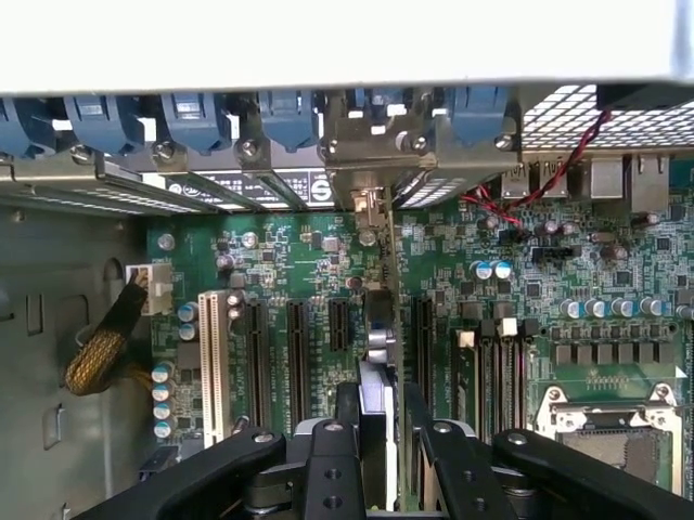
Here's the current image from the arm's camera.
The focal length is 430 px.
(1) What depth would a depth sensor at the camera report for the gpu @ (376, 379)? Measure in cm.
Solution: Maybe 14.3 centimetres.
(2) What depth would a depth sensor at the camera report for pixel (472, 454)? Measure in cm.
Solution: Maybe 9.1 centimetres.
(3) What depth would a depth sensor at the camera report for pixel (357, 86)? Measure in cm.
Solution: Maybe 6.2 centimetres.
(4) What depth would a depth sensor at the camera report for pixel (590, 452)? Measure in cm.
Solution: Maybe 21.4 centimetres.
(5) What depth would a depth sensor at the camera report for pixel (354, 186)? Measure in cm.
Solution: Maybe 13.6 centimetres.
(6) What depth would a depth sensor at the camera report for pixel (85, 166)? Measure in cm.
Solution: Maybe 10.2 centimetres.
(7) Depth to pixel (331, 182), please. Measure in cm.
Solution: Around 12.9 centimetres.
